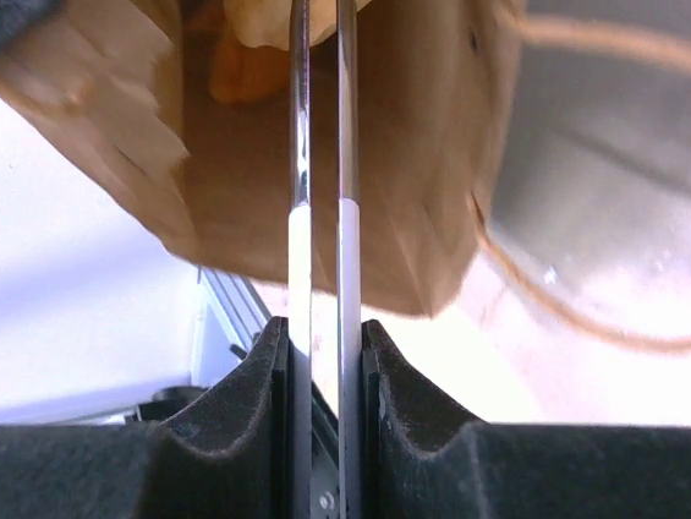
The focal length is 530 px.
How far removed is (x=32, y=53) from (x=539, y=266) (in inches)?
8.69

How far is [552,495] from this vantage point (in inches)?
1.25

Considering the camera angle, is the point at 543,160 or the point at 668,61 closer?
the point at 668,61

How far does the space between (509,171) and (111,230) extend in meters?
0.504

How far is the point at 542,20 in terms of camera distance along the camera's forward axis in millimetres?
241

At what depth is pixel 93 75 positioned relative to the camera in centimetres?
16.2

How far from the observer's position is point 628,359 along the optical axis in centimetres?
22.1

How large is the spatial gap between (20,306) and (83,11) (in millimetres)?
565

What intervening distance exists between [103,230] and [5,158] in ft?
0.422

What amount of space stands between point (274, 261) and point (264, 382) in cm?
11.6

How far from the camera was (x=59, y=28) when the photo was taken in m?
0.154

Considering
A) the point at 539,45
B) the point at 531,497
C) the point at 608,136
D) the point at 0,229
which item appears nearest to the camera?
the point at 531,497

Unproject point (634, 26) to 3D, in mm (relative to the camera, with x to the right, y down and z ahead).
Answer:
(112, -90, 207)

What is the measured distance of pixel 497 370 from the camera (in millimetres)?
284

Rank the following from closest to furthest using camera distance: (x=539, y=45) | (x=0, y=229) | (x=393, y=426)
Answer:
(x=393, y=426), (x=539, y=45), (x=0, y=229)

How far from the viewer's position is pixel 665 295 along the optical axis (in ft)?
0.674

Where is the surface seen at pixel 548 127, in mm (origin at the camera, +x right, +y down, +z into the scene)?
(93, -60, 244)

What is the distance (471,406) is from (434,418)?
0.241 meters

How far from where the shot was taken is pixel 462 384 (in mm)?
308

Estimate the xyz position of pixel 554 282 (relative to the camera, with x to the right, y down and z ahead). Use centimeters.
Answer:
(9.8, 1.1, 24.9)

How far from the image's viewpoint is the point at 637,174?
21.1 centimetres

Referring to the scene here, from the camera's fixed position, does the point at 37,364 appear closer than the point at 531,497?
No

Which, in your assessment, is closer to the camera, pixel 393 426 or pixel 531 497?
pixel 531 497
